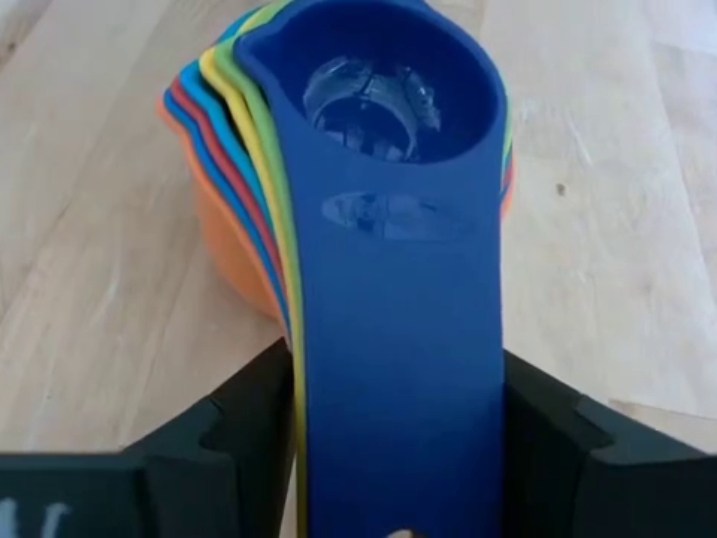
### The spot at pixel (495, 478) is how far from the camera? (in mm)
79

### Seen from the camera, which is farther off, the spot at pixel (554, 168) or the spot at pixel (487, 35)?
spot at pixel (487, 35)

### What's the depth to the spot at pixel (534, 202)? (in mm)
190

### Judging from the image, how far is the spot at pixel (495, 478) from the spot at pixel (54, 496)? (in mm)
65

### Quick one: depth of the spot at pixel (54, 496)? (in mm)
34

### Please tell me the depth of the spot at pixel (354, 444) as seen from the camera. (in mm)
76

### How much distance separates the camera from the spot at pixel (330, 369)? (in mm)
78

